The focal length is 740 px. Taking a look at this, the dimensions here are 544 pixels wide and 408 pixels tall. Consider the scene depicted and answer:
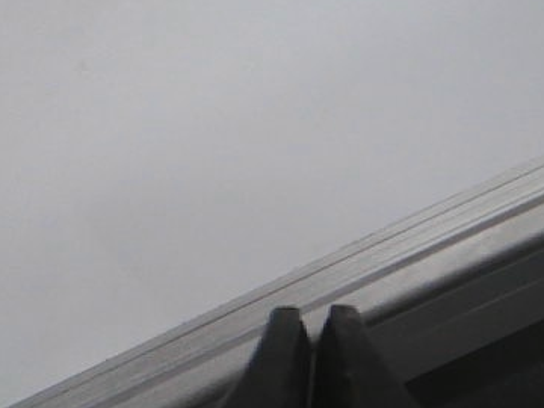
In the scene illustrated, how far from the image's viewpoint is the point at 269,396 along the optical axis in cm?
8.7

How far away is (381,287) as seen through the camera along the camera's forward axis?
0.185 meters

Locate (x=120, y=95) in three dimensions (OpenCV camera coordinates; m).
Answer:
(-0.044, -0.032, 0.218)

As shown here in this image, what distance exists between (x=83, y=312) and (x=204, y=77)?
0.074 metres

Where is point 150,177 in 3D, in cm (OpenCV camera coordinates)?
(-3.5, -0.8, 21.6)

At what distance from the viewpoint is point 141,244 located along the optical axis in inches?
8.45

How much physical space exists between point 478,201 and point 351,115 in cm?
4.2

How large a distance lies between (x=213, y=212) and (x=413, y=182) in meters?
0.056

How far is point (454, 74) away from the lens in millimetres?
201

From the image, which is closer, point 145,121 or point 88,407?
point 88,407

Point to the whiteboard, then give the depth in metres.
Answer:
[129,91], 0.218 metres

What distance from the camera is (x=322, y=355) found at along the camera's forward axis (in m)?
0.097

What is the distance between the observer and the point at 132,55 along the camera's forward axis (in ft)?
0.716

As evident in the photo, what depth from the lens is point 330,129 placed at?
20.7cm

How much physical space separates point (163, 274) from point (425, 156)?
0.080 m

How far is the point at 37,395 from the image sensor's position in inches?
8.15

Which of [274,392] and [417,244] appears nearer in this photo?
[274,392]

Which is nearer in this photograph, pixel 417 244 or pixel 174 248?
pixel 417 244
